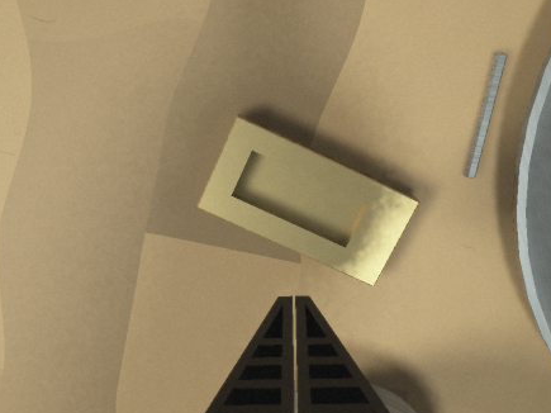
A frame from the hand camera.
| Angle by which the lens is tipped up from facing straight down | 13 degrees |
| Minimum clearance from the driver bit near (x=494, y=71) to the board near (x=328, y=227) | 1.9 centimetres |
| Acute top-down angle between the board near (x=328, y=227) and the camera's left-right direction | 25 degrees |
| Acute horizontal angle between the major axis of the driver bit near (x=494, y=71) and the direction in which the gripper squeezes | 79 degrees |
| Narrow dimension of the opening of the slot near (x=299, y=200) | 1.7 centimetres |
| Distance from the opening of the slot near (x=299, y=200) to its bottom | 0.6 centimetres |
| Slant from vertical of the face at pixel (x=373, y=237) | 90 degrees |
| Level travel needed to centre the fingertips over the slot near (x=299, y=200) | 1.7 centimetres |
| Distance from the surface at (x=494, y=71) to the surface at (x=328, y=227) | 7.7 centimetres |
